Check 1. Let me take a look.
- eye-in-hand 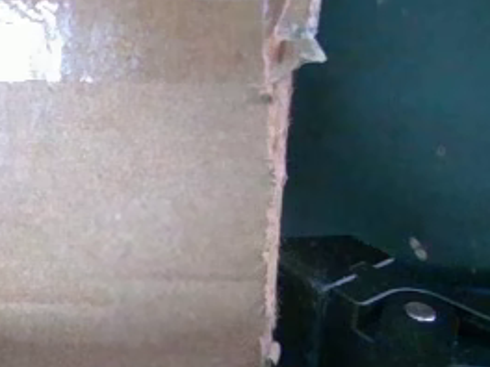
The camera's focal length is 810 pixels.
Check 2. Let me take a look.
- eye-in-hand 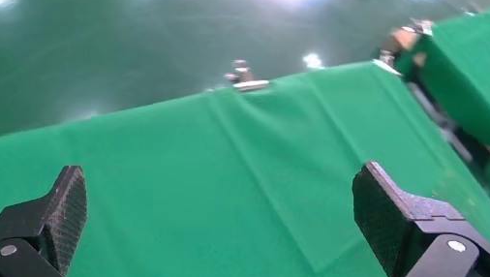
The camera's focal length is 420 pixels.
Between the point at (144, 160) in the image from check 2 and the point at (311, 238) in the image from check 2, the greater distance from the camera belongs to the point at (311, 238) in the image from check 2.
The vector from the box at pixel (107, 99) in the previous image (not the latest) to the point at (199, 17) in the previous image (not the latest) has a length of 0.02 meters.
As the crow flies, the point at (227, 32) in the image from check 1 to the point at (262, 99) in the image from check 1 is 0.01 meters.
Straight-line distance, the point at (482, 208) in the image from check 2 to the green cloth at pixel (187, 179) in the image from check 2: 0.83 meters.
